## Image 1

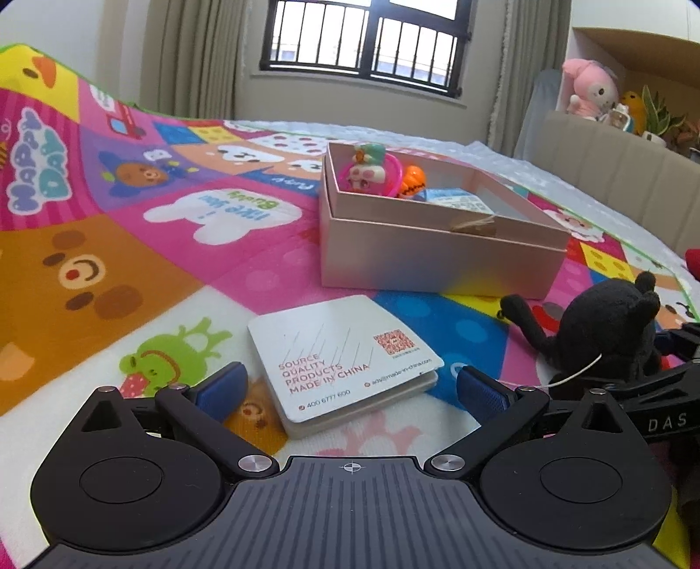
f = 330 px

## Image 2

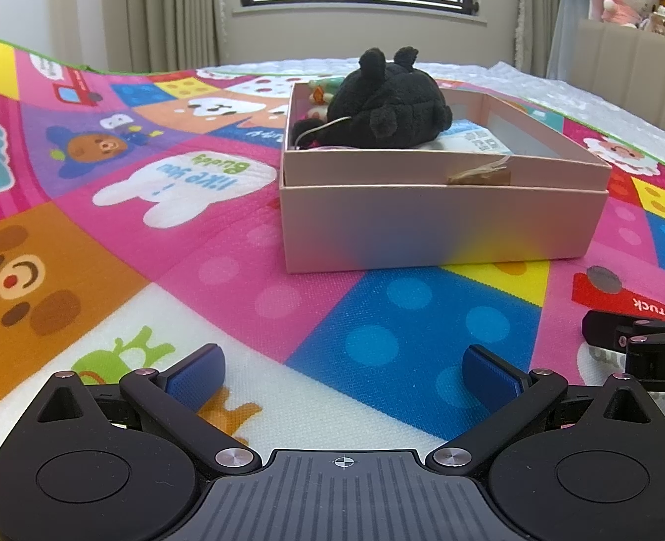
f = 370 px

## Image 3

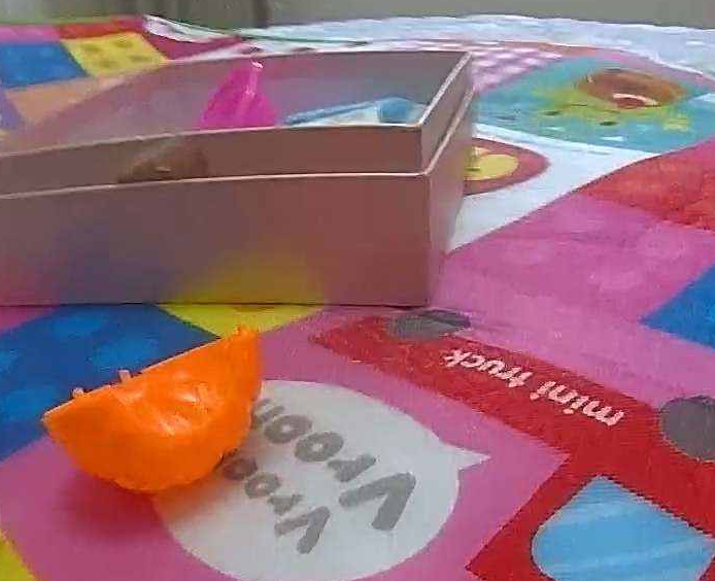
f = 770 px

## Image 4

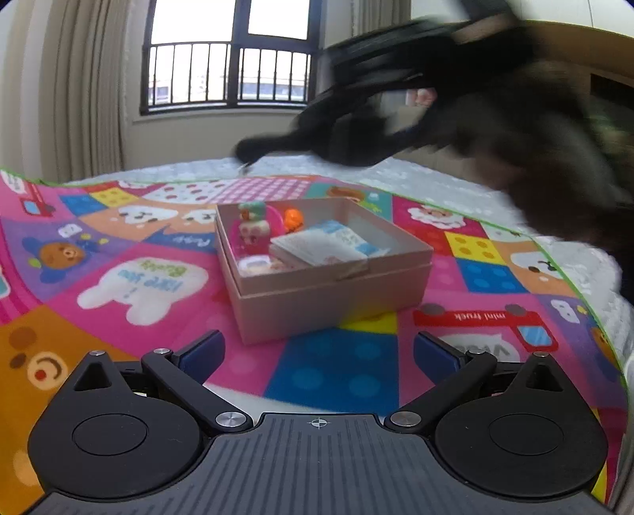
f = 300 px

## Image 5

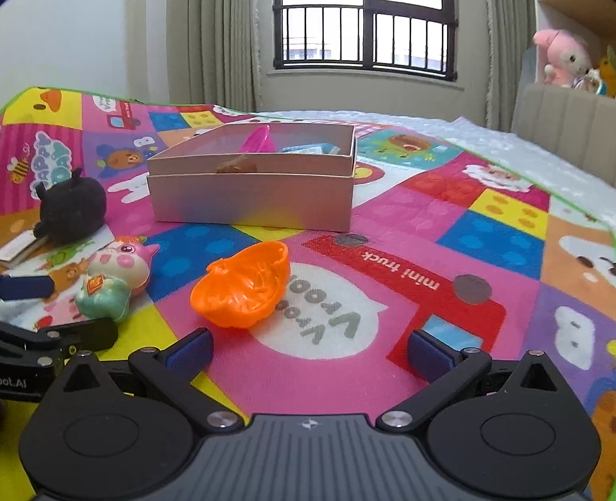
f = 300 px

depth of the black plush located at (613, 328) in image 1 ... 5 in
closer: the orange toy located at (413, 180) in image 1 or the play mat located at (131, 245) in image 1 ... The play mat
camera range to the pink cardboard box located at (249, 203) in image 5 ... 10 in
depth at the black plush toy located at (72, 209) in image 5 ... 9 in
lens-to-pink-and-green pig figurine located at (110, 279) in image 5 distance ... 6 in
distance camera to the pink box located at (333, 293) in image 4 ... 9 in
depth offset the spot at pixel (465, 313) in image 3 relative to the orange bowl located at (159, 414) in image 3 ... 3 in
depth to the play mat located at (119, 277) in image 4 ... 12 in
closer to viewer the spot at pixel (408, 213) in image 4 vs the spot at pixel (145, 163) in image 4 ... The spot at pixel (408, 213) in image 4
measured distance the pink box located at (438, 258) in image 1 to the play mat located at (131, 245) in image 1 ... 9 in
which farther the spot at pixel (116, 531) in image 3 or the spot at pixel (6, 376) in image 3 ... The spot at pixel (6, 376) in image 3
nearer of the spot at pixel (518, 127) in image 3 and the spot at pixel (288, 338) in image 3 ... The spot at pixel (288, 338) in image 3
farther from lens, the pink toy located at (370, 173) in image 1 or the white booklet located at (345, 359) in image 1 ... The pink toy
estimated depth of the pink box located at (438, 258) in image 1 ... 8 in
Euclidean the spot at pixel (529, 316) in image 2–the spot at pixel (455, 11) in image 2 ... 84 in
